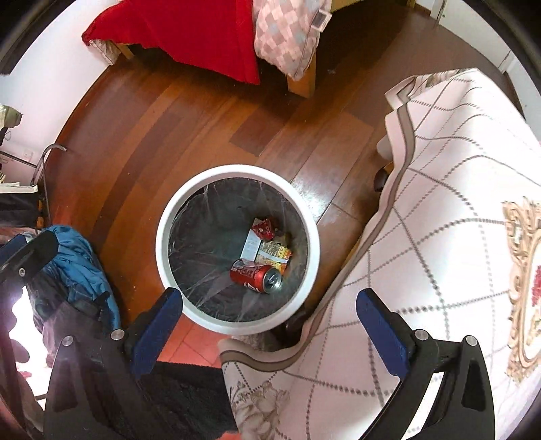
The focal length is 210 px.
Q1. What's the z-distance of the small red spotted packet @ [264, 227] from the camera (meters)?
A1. 0.492 meters.

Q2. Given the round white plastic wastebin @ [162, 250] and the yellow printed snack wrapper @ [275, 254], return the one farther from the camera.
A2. The yellow printed snack wrapper.

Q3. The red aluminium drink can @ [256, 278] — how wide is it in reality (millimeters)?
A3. 56 millimeters.

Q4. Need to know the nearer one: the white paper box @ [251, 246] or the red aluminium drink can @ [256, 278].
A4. The red aluminium drink can.

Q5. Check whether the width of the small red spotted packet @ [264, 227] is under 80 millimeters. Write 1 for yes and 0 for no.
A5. 1

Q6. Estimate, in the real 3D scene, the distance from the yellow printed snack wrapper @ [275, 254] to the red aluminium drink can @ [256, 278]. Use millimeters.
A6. 86 millimeters.

